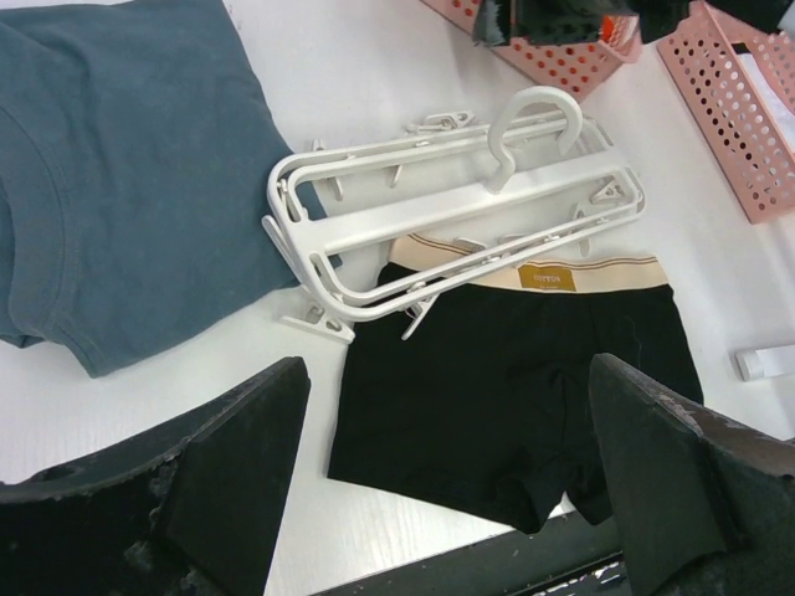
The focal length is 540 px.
Should someone who says the hook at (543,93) appears left of the gripper in the wrist camera view be corrected?
A) yes
B) no
A) yes
Moving sideways at a steady speed, the blue-grey cloth at (107,145) would exit the picture slowest by heading which way, left or right?
A) right
B) left
A) right
Is the gripper's right side, from the camera's view, the side facing the hook?
A) no
B) yes
B) yes
